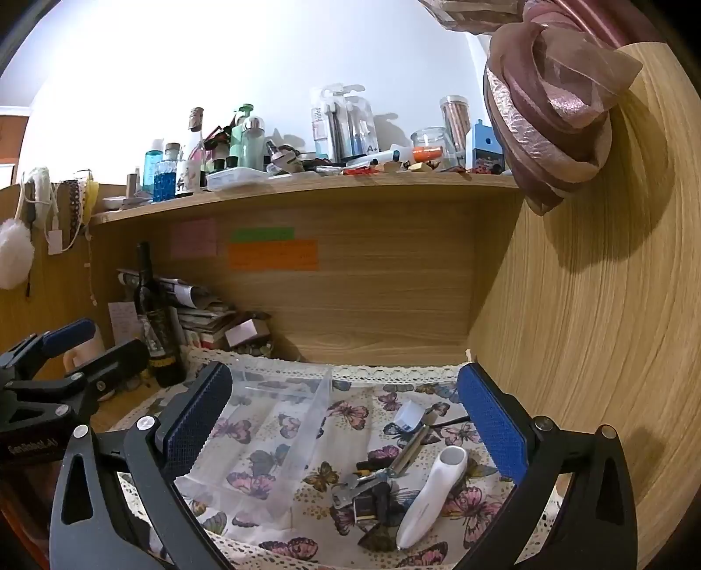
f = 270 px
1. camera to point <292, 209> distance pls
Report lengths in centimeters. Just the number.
52.3
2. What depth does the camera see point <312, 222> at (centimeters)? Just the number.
52.5
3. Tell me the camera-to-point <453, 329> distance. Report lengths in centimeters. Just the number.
53.1
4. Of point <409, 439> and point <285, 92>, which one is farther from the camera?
point <285, 92>
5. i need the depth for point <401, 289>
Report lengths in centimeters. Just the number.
53.1
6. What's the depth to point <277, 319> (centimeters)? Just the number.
58.0
